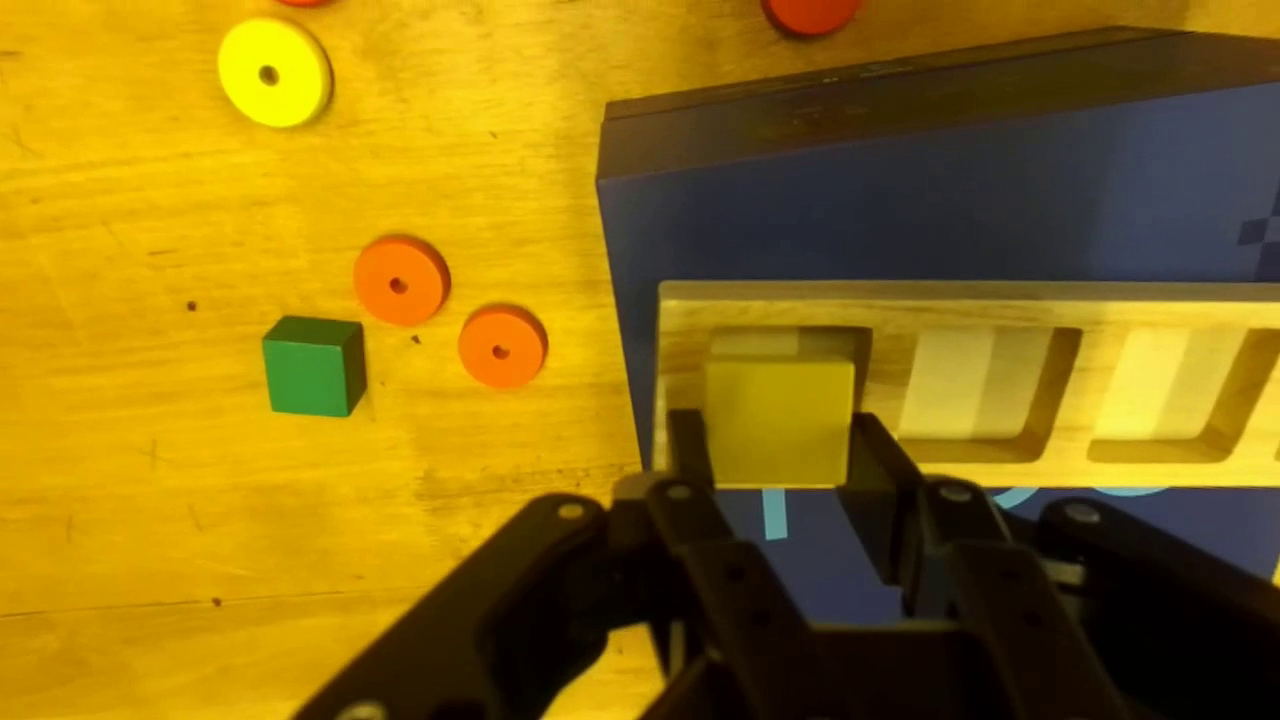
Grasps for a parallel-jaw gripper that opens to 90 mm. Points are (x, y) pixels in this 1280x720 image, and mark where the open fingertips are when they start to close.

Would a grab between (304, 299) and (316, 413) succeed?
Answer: Yes

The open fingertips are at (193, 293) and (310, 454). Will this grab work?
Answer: No

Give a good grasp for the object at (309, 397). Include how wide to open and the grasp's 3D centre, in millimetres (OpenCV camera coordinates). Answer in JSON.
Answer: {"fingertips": [[256, 354], [388, 364]], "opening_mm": 55, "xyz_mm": [-137, -2, 313]}

